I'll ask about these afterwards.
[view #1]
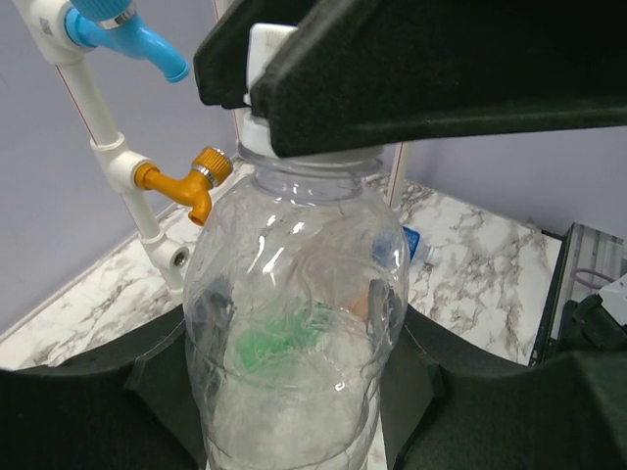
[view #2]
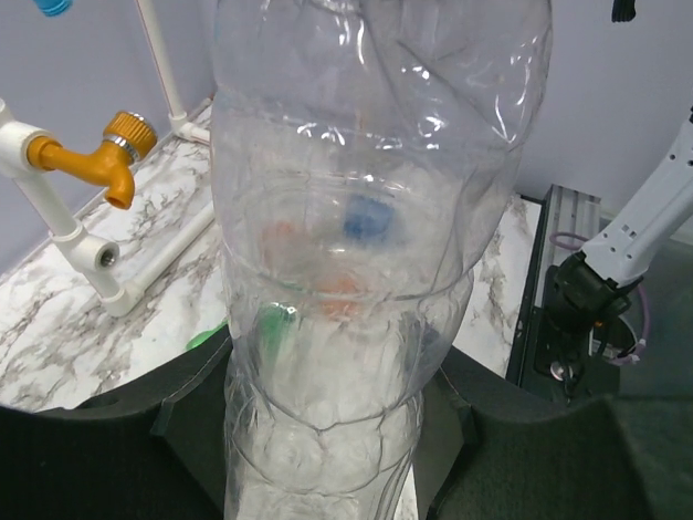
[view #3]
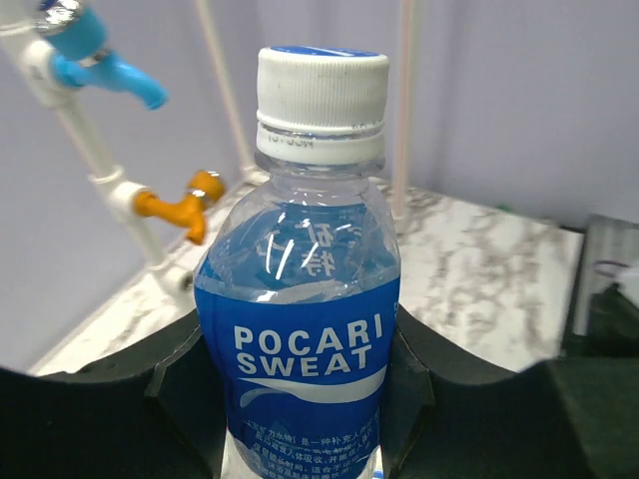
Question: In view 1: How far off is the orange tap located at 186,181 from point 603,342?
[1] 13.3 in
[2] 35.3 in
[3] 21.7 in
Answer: 3

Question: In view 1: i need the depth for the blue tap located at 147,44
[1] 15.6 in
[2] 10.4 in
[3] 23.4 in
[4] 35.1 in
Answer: 2

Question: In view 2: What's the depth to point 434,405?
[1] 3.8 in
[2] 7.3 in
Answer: 1

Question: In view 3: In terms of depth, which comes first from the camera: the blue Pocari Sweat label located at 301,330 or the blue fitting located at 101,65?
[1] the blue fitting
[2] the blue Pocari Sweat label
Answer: 2

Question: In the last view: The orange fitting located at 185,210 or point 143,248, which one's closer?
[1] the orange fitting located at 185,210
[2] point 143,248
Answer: 1

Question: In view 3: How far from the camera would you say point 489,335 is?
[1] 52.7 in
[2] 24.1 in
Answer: 2

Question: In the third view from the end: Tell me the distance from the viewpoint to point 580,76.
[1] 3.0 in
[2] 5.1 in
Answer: 1

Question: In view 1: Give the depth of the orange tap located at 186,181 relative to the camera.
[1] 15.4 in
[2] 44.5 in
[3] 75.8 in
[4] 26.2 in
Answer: 1

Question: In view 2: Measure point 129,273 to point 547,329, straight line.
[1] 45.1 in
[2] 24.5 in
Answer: 2

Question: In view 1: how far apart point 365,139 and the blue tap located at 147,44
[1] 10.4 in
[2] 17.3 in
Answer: 1

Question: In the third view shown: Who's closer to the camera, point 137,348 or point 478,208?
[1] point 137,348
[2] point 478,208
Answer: 1

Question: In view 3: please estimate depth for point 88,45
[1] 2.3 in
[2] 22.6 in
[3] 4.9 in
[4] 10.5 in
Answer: 4

